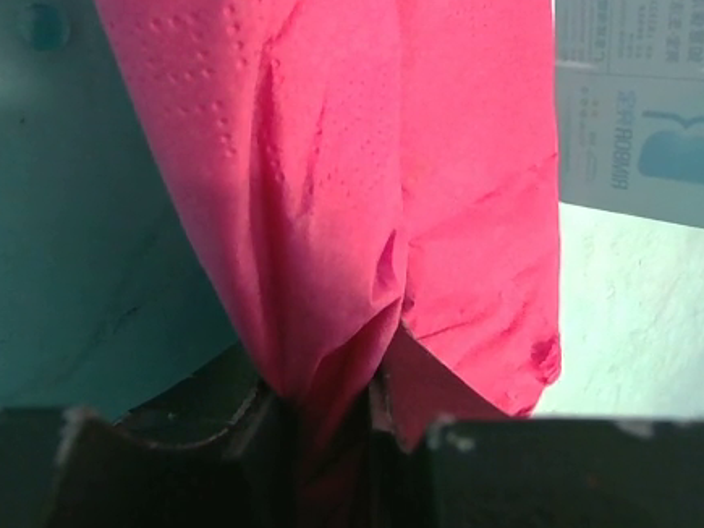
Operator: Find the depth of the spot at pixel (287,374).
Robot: 91 mm
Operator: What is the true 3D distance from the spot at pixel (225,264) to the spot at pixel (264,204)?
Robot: 9 mm
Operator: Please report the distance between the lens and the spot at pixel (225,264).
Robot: 80 mm
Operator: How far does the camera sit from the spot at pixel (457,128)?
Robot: 133 mm
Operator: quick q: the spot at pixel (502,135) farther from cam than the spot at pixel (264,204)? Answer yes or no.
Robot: yes
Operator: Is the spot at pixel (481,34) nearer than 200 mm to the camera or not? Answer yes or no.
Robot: yes
